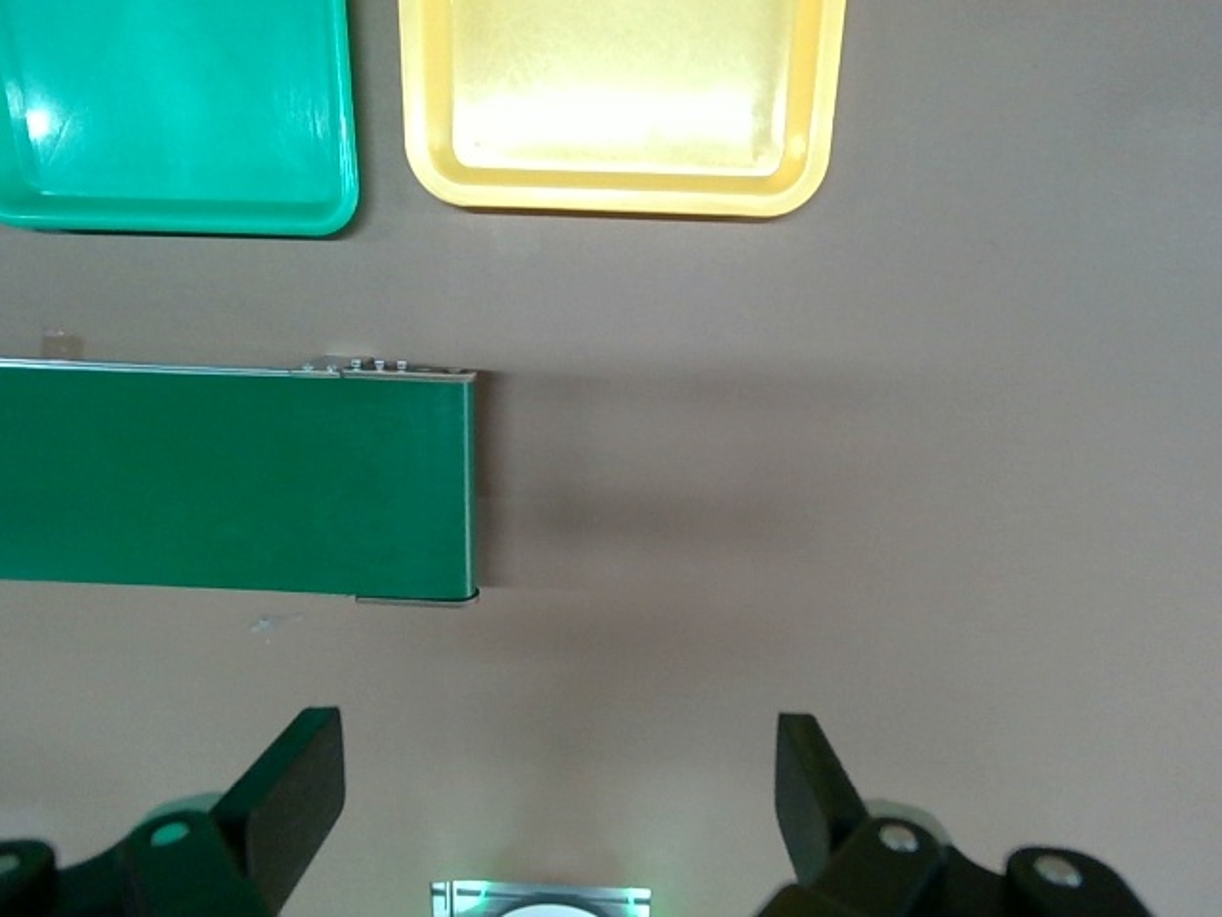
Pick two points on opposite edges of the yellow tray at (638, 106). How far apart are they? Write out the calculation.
Actual size ≈ 26.5 cm
Edge pixels: (405, 108), (833, 108)
Apparent size = 833 - 405 = 428 px
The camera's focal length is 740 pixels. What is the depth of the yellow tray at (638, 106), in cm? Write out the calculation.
Depth = focal length × actual size / apparent size = 740 × 26.5 / 428 = 45.8 cm
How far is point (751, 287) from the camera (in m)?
0.507
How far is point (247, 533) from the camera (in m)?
0.488
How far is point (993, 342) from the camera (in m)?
0.515
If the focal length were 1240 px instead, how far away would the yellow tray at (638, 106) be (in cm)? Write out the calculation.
Depth = focal length × actual size / apparent size = 1240 × 26.5 / 428 = 76.8 cm
